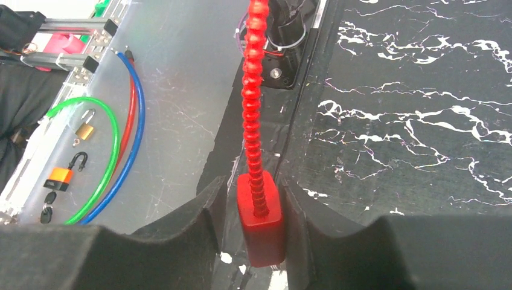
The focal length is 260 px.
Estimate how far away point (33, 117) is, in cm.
74.1
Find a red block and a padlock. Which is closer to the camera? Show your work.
Red block: at (264, 229), depth ≈ 11.2 cm
Padlock: at (57, 181), depth ≈ 50.2 cm
Comparison: 11.2 < 50.2
Closer to the camera: red block
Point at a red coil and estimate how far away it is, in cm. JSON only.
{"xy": [249, 106], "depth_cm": 8.6}
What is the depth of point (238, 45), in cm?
50.0
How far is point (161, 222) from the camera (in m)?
0.08
